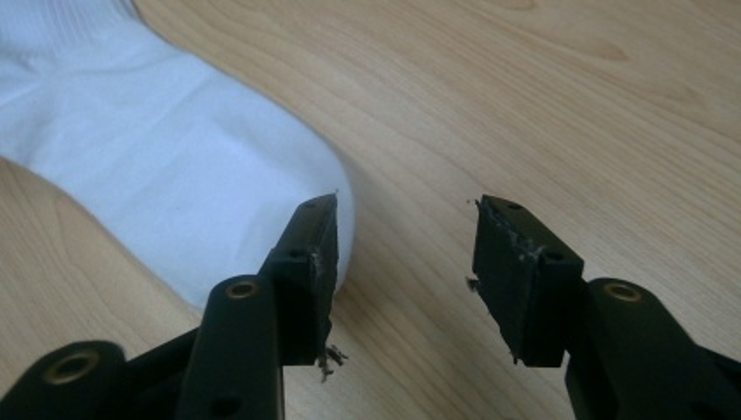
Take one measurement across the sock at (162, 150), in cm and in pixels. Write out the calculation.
Actual span ≈ 8.7 cm
Endpoints: (104, 225), (223, 73)
Span in the image = √((223 - 104)² + (225 - 73)²) = 193 px
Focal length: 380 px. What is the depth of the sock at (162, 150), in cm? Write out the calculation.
Distance from the camera = focal length · actual span / span in the image = 380 · 8.7 / 193 = 17.1 cm
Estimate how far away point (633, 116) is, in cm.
16.9
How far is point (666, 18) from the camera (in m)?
0.185
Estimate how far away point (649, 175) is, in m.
0.160
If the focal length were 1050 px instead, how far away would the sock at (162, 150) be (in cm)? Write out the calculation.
Distance from the camera = focal length · actual span / span in the image = 1050 · 8.7 / 193 = 47.3 cm
